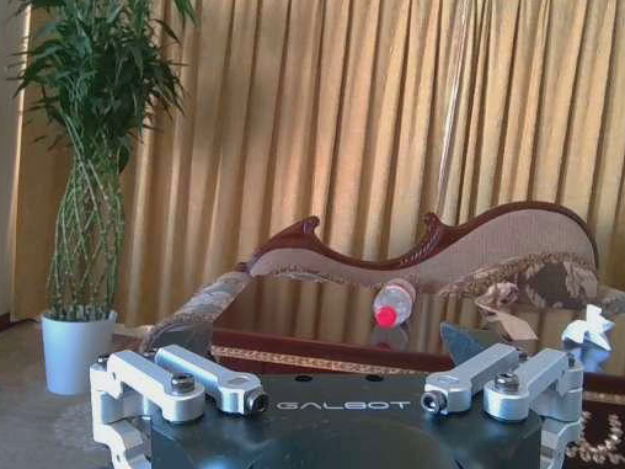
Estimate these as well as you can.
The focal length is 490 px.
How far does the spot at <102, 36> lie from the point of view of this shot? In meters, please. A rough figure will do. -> Around 2.0 meters.
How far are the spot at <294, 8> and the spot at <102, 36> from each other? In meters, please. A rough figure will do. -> Around 1.2 meters.
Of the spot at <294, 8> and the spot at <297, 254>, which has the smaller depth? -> The spot at <297, 254>.
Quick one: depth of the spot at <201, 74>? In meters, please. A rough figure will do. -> Around 2.8 meters.
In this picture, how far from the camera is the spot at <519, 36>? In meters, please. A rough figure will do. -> Around 2.8 meters.
